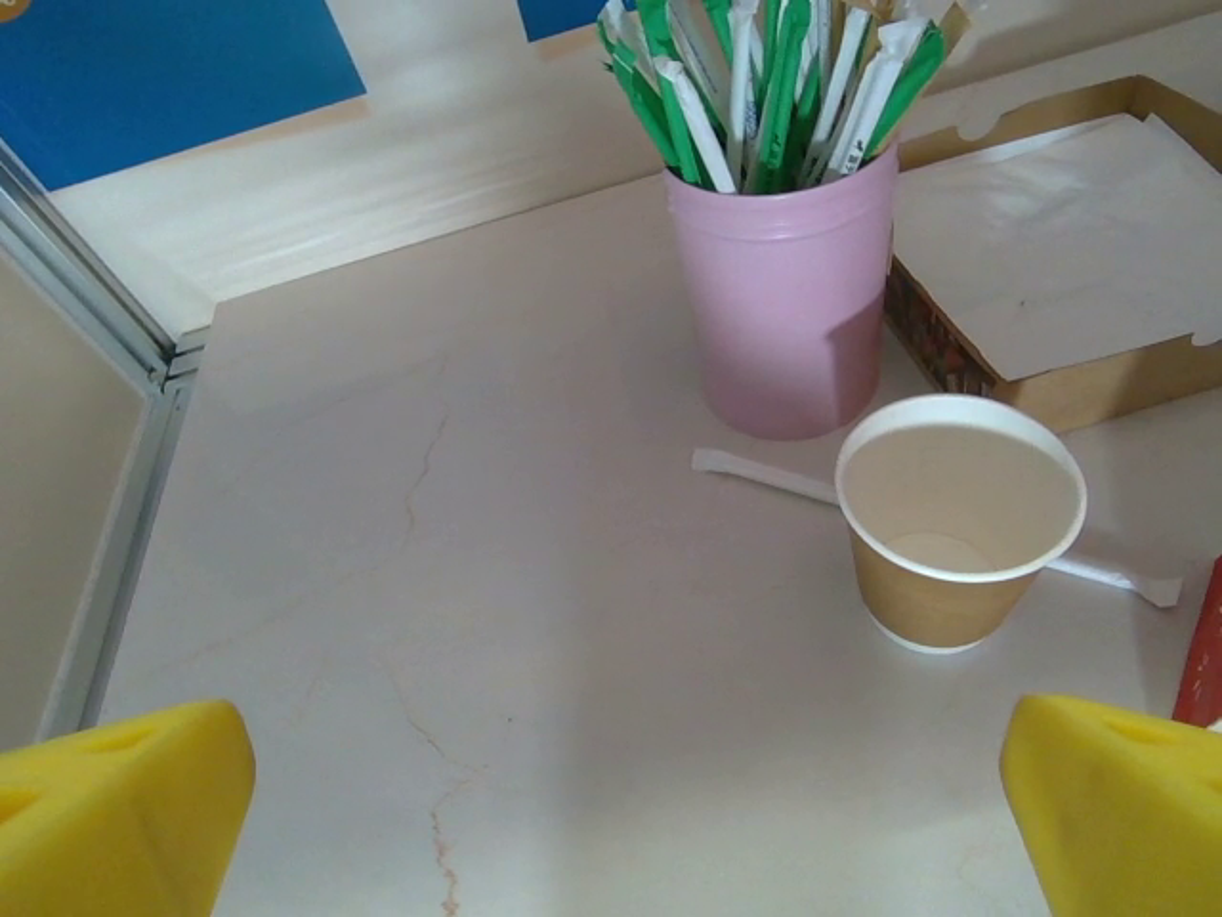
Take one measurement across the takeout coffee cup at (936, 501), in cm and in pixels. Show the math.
True size ≈ 8.7 cm
Edge pixels: (855, 429), (1029, 585)
Size in pixels = √((1029 − 855)² + (585 − 429)²) = 234 px
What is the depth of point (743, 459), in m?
0.42
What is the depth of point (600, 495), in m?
0.43
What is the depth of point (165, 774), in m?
0.08
